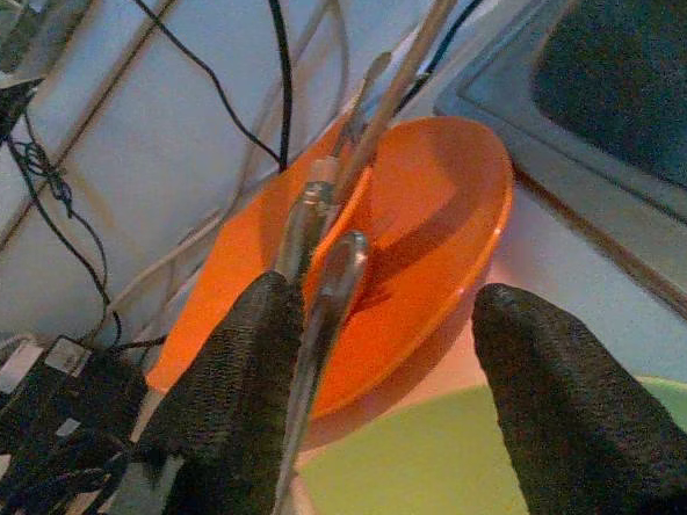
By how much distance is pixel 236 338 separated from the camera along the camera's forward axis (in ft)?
0.248

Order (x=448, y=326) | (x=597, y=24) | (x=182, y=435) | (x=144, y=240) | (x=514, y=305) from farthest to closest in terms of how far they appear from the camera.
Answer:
(x=144, y=240) > (x=597, y=24) > (x=448, y=326) > (x=514, y=305) > (x=182, y=435)

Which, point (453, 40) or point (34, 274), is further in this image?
point (34, 274)

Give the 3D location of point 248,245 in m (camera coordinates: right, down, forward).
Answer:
(-0.070, -0.009, 0.350)

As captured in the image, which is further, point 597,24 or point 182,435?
point 597,24

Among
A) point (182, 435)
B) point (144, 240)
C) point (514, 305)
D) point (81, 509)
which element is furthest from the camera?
point (144, 240)

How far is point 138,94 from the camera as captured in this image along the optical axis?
38.5 centimetres

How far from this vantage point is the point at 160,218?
448mm

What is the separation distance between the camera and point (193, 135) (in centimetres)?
40.7

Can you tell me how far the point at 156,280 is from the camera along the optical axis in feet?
1.577

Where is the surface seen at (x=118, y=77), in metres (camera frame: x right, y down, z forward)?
(-0.179, -0.144, 0.378)

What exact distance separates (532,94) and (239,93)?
0.759 ft

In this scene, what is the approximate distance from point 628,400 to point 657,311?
0.095m

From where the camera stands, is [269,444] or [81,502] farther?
[81,502]

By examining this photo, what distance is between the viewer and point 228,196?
0.442 metres

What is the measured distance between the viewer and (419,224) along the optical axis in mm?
267

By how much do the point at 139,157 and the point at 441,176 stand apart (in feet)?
0.906

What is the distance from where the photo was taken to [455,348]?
0.191m

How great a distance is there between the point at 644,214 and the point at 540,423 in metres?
0.126

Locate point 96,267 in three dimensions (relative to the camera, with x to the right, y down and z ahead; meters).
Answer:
(-0.246, 0.010, 0.470)

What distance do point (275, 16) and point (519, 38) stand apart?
0.171 m

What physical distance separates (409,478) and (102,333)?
0.444m

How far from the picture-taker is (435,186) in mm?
274
